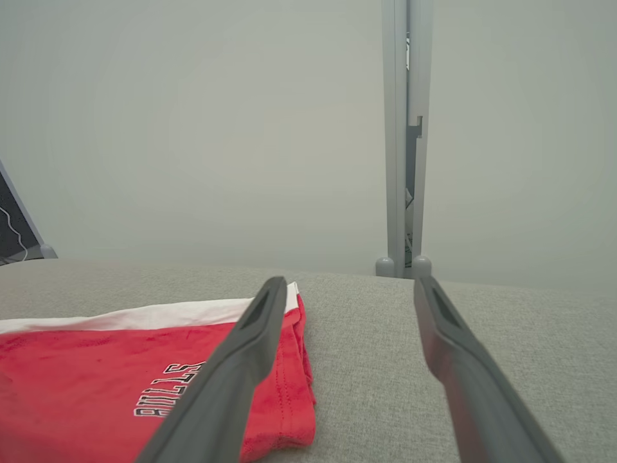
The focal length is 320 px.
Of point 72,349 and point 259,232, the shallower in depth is point 72,349.
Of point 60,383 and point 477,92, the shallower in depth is point 60,383.
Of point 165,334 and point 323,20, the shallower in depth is point 165,334.
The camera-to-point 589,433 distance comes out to 145 millimetres.
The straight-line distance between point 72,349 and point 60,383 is 31 millimetres.
